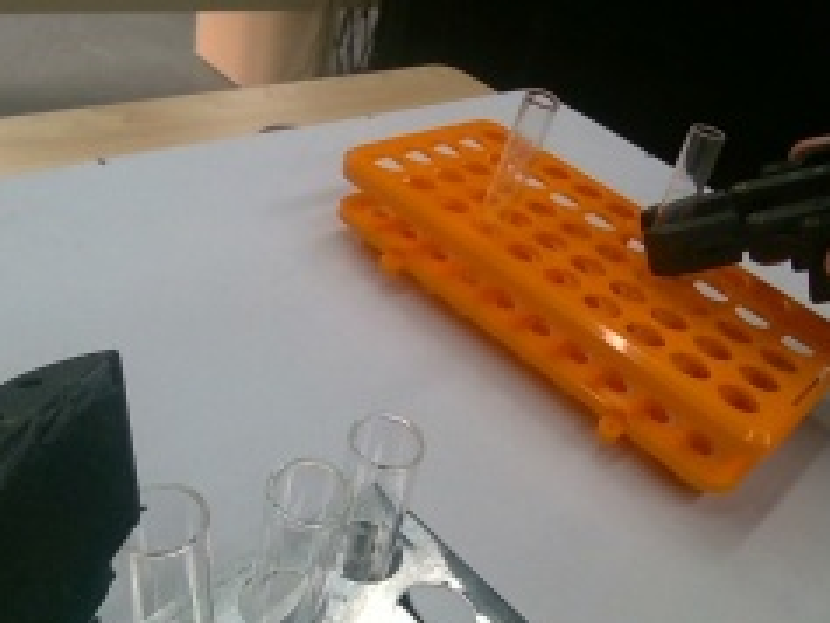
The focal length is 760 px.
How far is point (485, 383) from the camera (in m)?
0.35
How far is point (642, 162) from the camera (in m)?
0.59
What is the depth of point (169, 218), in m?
0.39
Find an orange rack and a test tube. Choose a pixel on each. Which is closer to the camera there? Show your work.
Orange rack: at (698, 355), depth ≈ 31.7 cm
Test tube: at (386, 446), depth ≈ 15.4 cm
Comparison: 15.4 < 31.7
Closer to the camera: test tube
